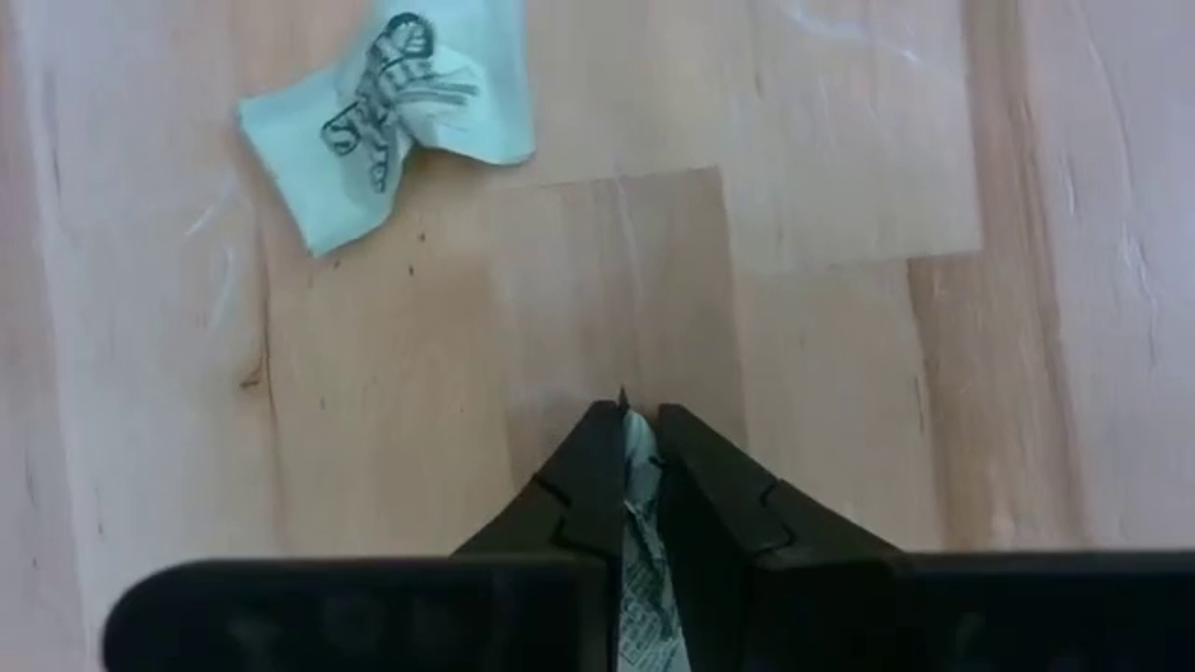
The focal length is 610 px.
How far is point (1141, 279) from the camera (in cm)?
10.5
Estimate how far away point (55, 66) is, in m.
0.109
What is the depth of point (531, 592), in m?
0.036
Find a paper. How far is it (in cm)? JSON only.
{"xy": [424, 86], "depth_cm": 10.1}
